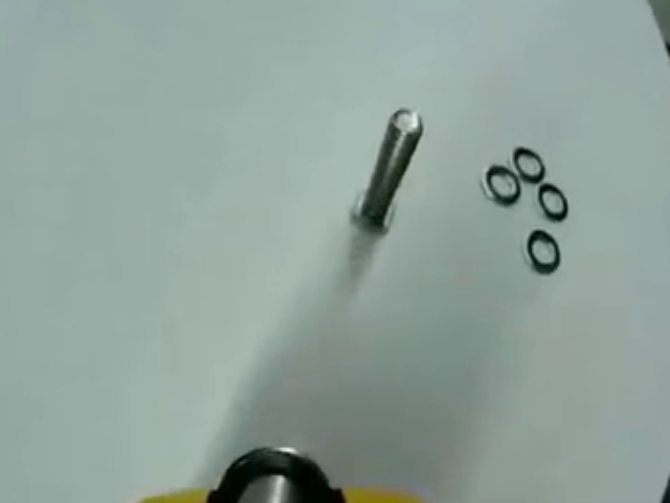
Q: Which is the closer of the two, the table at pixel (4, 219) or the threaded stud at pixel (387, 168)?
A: the threaded stud
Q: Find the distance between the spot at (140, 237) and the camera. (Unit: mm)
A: 158 mm
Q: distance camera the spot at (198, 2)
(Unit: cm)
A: 20.9 cm
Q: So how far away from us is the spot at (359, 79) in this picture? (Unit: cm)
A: 19.4 cm
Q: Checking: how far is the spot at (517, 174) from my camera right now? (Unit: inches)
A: 7.3 in
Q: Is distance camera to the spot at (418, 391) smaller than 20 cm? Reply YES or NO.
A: YES
